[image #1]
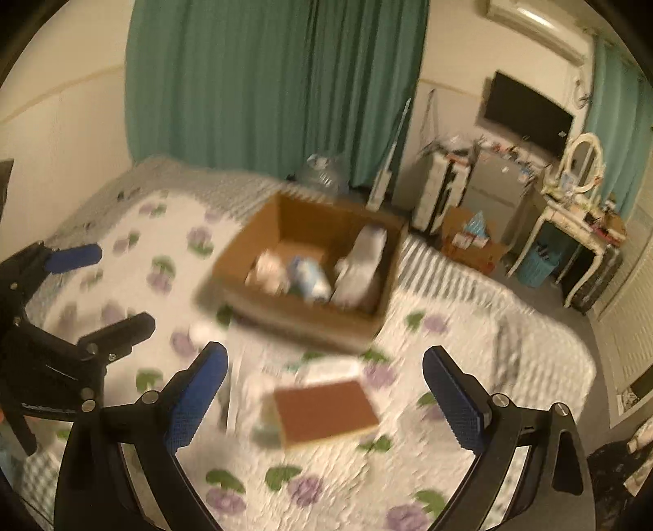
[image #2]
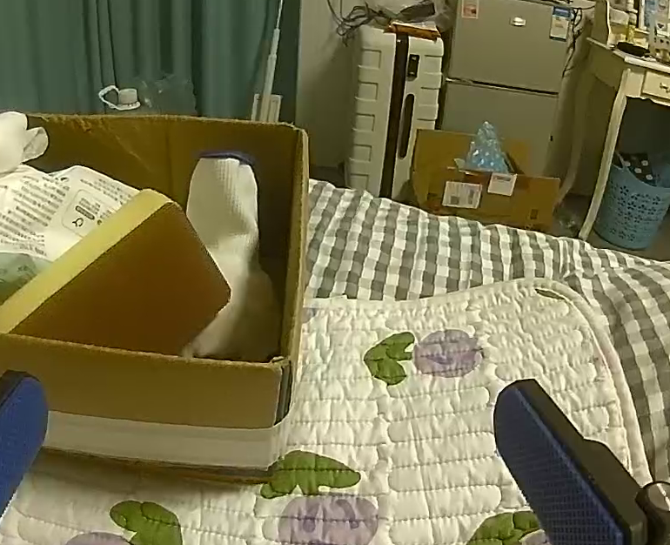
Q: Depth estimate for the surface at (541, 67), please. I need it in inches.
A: 61.7
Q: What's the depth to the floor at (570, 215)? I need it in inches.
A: 76.7
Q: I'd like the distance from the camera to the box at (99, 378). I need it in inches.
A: 7.5
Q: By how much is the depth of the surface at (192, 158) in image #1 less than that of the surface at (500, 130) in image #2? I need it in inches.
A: 21.2
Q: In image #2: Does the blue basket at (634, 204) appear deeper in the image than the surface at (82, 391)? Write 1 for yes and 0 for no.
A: 1
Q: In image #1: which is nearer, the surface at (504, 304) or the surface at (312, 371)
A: surface at (312, 371)
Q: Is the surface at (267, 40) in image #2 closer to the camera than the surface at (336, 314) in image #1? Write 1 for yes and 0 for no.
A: 0
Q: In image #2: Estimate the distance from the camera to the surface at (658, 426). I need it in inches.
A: 9.4
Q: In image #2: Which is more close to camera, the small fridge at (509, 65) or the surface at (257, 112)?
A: small fridge at (509, 65)
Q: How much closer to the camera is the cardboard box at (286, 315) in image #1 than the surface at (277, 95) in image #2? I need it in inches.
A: 64.9
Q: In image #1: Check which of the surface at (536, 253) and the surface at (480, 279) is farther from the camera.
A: surface at (536, 253)
